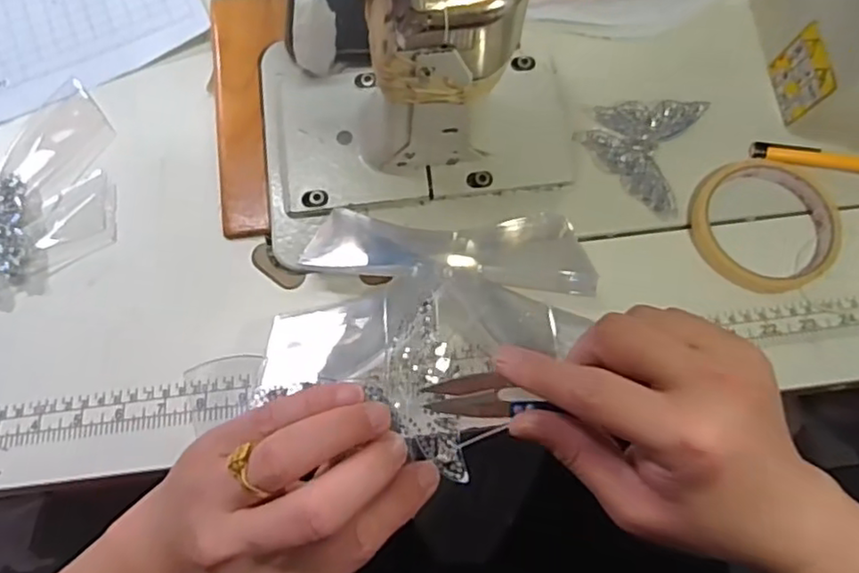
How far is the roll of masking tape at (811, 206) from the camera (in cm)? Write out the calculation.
Edge pixels: (687, 226), (841, 226)
Physical size ≈ 10.3 cm
Size in the image = 841 − 687 = 154 px
Focal length ≈ 640 px
Depth = focal length × physical size / size in the image = 640 × 10.3 / 154 = 42.8 cm
